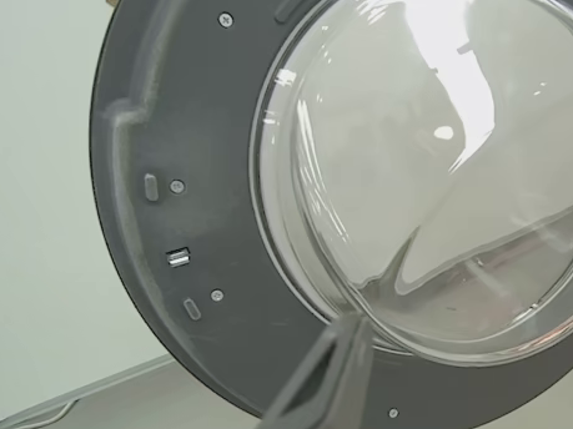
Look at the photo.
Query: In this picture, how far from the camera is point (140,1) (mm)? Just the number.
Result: 371
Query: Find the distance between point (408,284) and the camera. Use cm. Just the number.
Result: 36.4
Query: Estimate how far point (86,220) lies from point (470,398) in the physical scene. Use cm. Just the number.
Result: 78.3
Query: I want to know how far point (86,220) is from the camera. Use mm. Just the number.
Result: 1084
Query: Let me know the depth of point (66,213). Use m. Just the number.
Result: 1.080
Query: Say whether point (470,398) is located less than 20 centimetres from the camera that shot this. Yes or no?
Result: no
